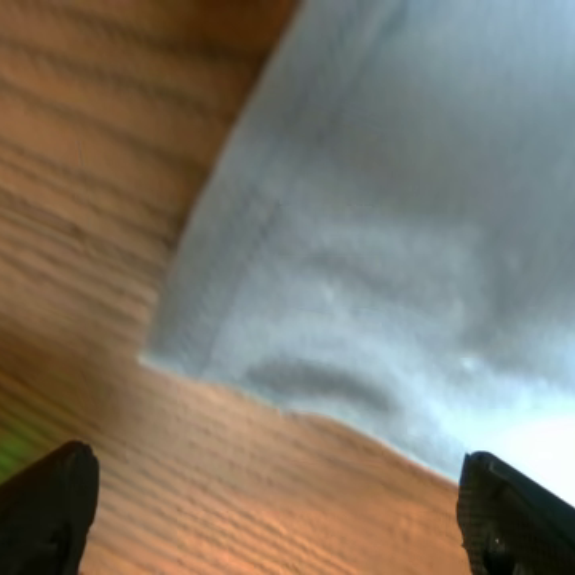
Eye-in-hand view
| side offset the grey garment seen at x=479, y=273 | Right by 43mm |
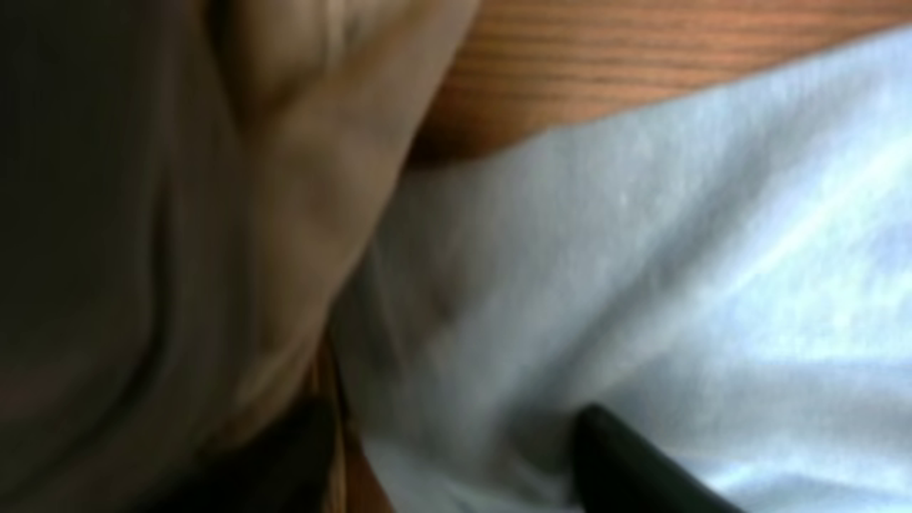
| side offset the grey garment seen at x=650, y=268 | Right by 39mm |
